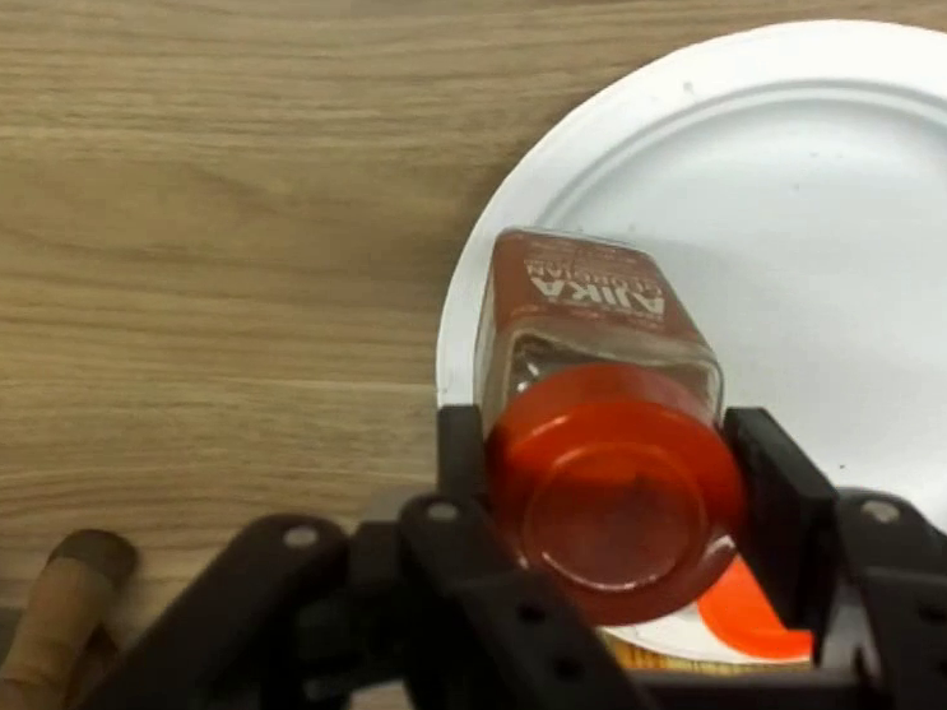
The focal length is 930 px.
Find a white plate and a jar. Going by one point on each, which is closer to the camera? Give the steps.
White plate: pixel (882, 202), depth: about 28.5 cm
Jar: pixel (616, 486), depth: about 14.7 cm
Compare the depths: 14.7 < 28.5
Closer: jar
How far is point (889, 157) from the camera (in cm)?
27.9
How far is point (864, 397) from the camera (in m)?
0.312
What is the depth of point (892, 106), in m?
0.264
